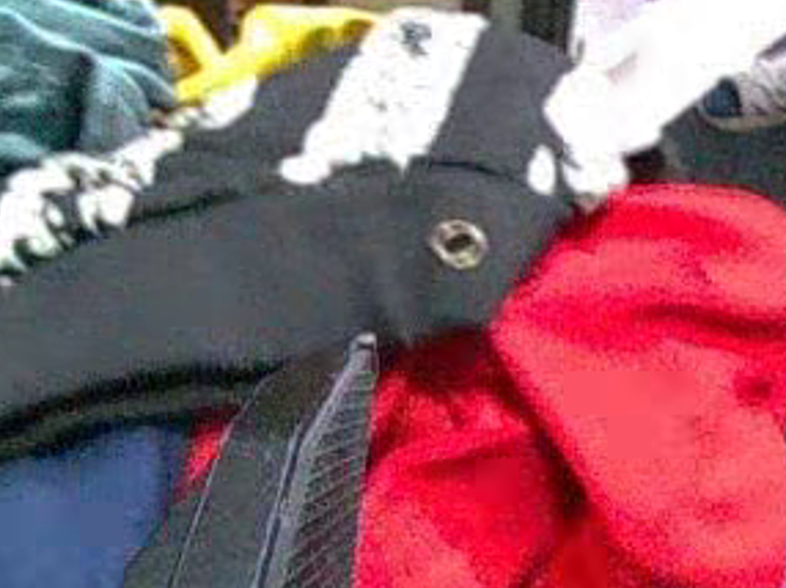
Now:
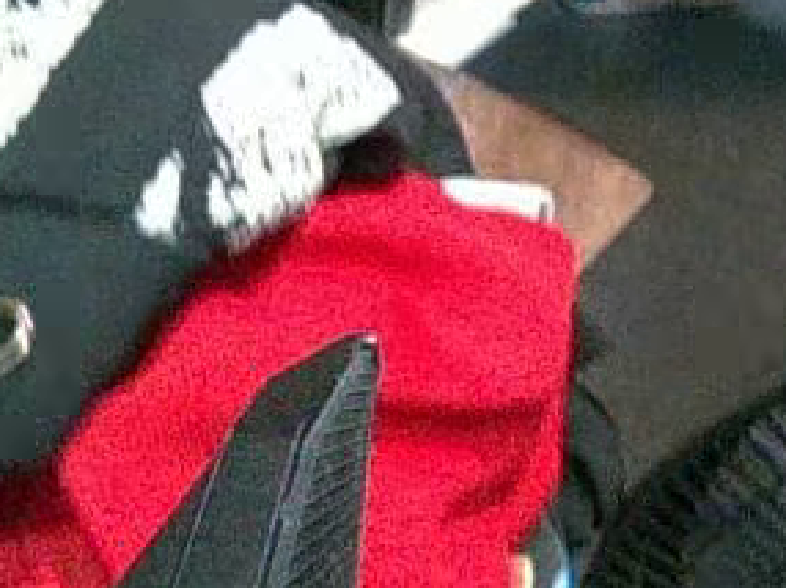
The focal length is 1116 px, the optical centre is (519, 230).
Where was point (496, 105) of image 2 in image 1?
hidden
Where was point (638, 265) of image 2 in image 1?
out of view
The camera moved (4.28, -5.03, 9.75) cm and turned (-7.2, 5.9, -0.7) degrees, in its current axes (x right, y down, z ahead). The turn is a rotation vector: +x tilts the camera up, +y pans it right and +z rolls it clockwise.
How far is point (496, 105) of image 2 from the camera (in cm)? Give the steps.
Match in image 1: hidden, so can't triangulate
Estimated depth: about 116.0 cm
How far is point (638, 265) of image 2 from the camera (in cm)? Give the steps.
Match in image 1: out of view, so can't triangulate
Estimated depth: about 104.2 cm
